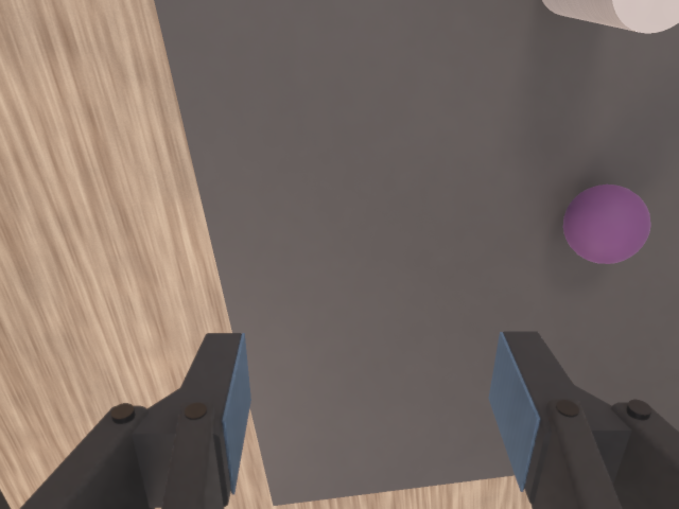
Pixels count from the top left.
Depth estimate for the spot at (349, 302), please. Report lengths in cm. No need to be exact.
=> 35
Judging by depth only, is the spot at (321, 490) nearer to the viewer than the ball located at (607, 224)? Write 1 for yes and 0 for no.
=> 0
How far is the spot at (676, 34) from me, looking through this camera (cm)? No need to be exact.
=> 29
Give me the direct distance from the ball located at (607, 224) to the spot at (349, 302). Report lengths in cm. No need to be exact.
=> 15
